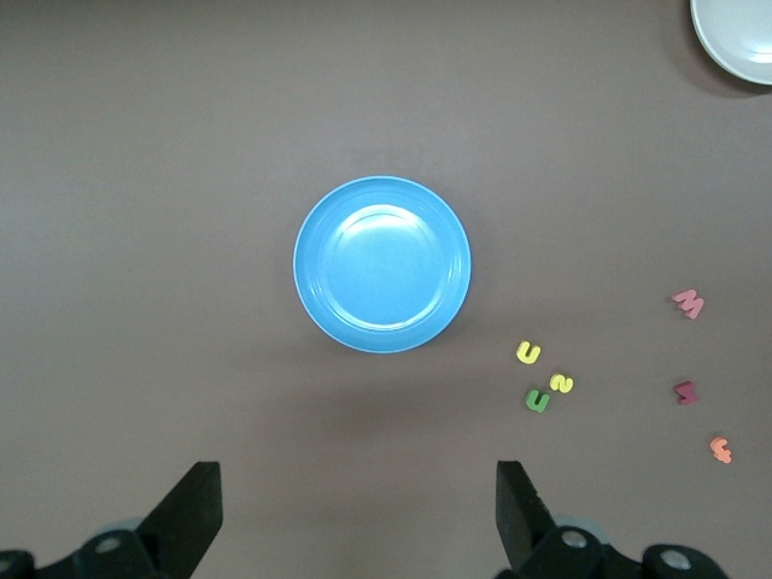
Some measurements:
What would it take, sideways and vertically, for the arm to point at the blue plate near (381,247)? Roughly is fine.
Right by 0cm; up by 8cm
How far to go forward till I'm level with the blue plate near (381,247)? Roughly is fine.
About 38cm
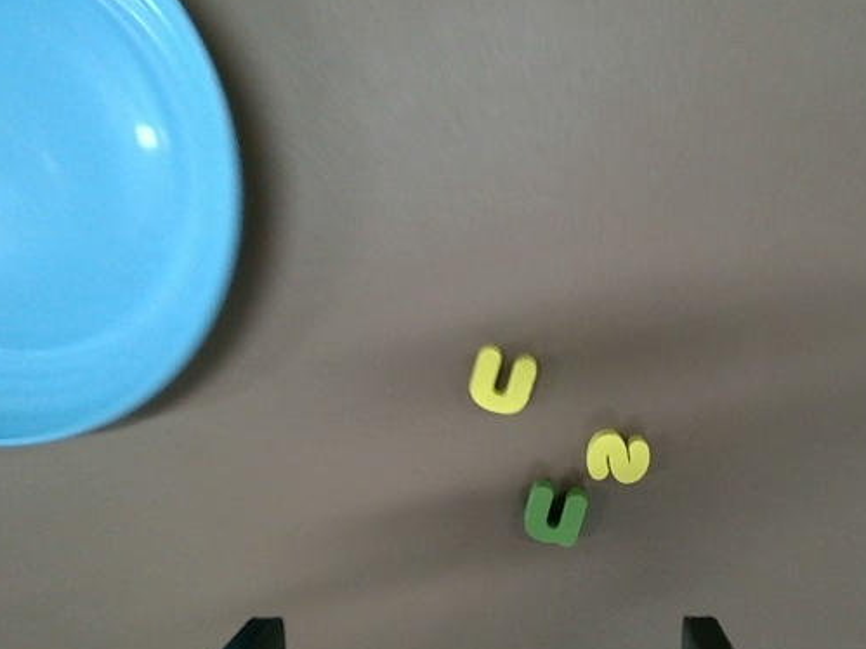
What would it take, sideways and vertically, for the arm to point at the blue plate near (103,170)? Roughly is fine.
Left by 14cm; up by 13cm
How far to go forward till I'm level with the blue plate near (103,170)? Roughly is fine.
About 9cm
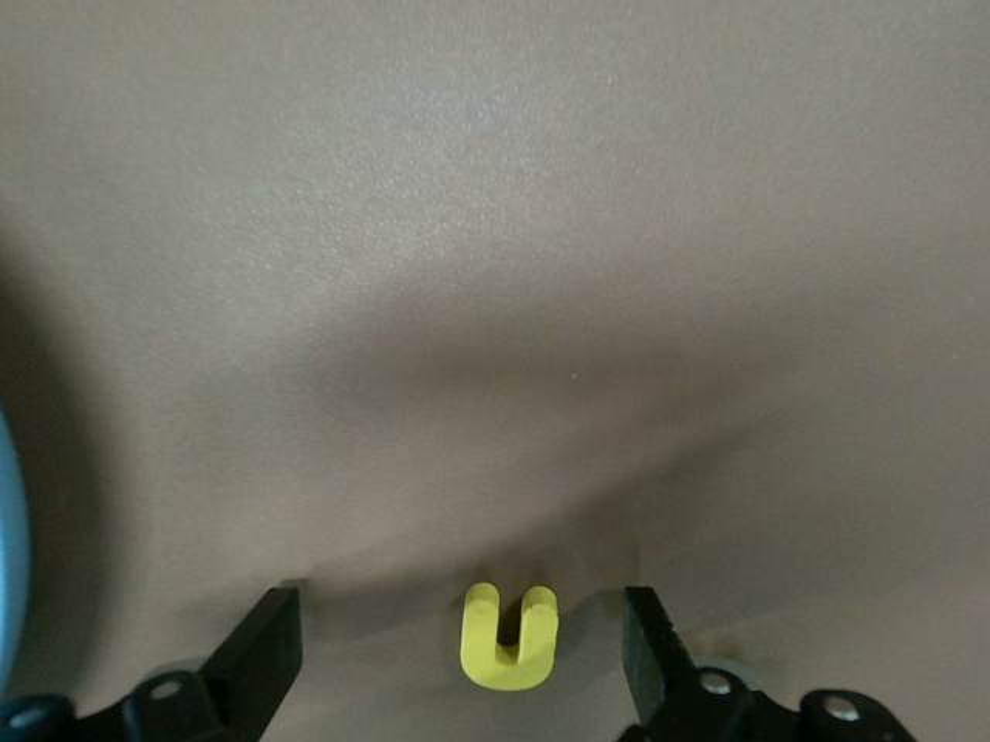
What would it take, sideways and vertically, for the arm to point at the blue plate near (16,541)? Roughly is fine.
Left by 9cm; up by 3cm
